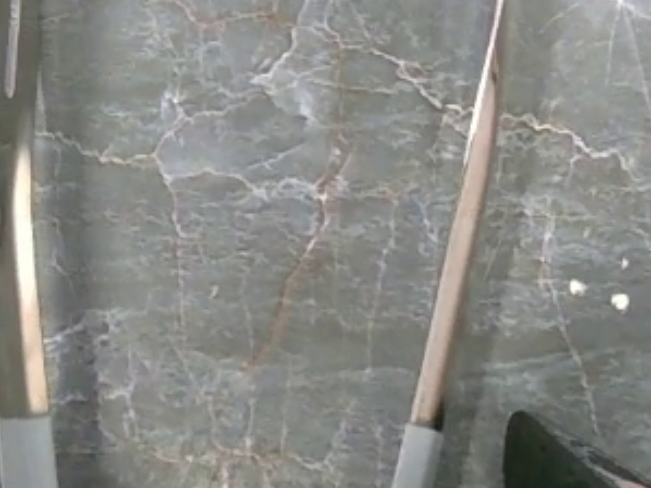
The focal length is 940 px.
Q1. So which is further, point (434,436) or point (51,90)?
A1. point (51,90)

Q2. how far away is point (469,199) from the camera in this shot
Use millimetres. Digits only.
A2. 165

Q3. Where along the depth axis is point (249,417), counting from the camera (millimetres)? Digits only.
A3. 158

